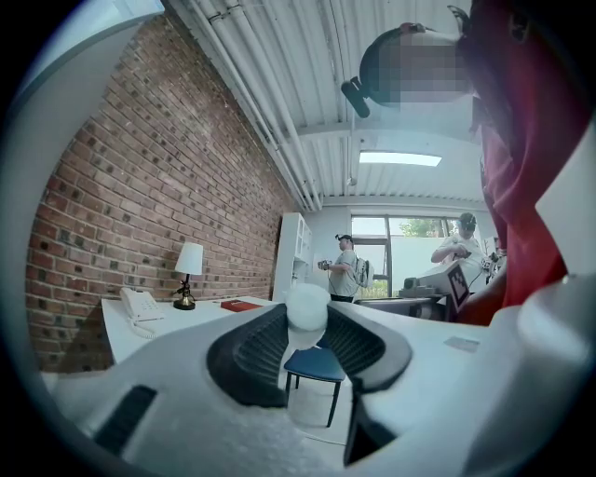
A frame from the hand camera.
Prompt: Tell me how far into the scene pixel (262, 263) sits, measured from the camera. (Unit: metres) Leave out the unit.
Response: 1.693

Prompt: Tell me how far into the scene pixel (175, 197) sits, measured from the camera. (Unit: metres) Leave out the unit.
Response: 0.679

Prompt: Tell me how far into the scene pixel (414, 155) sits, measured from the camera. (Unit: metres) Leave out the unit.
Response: 1.347

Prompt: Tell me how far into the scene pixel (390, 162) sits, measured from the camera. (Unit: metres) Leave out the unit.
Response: 1.570

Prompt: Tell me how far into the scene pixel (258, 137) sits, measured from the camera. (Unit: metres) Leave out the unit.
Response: 1.471

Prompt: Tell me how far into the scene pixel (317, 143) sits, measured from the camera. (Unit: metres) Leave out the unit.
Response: 1.928

